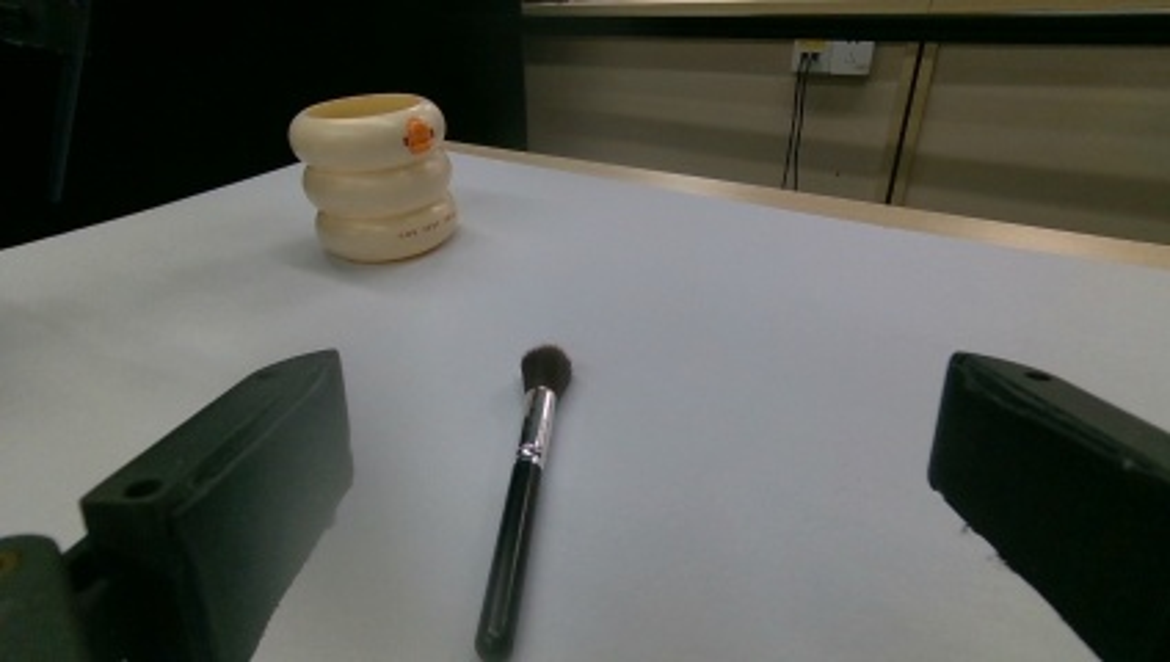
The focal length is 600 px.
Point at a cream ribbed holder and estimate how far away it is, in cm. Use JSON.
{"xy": [362, 139], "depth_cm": 37.3}
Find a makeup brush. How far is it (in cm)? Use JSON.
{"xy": [547, 365], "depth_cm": 28.1}
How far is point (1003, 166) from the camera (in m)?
1.293
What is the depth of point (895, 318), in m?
0.327
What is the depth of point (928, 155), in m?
1.357
